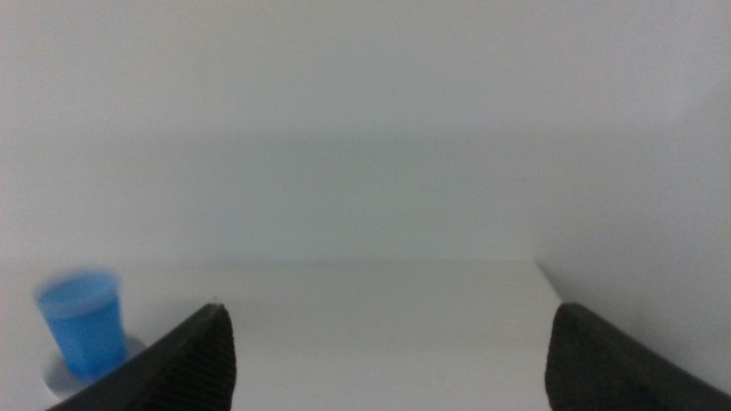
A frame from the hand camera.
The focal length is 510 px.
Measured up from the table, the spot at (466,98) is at 8.7 inches.
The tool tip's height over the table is 9.3 inches.
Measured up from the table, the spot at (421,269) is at 0.0 inches.
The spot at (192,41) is 11.2 inches above the table.
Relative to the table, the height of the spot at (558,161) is 5.6 inches.
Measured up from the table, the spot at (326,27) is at 11.8 inches.
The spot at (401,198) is 3.8 inches above the table.
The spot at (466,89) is 9.1 inches above the table.
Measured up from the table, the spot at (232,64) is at 10.3 inches.
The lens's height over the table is 12.1 inches.
